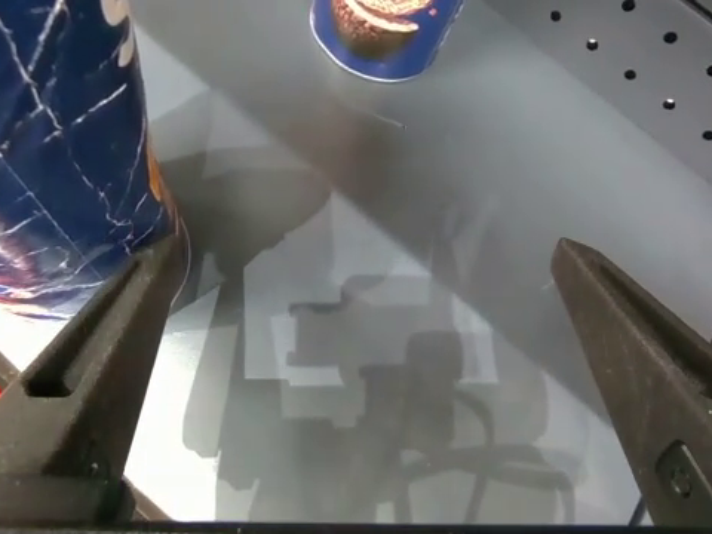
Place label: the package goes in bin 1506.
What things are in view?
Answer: A crinkled, shiny package, part of a second item with a food picture, two gripper jaws, and a grey metal surface with a perforated panel.
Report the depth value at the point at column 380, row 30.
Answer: About 221mm
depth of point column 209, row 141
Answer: About 216mm
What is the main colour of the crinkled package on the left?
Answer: Dark blue.
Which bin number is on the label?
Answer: Bin 1506.
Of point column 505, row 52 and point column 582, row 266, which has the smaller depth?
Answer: Point column 582, row 266
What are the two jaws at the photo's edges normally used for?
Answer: They are used for gripping and picking up objects.
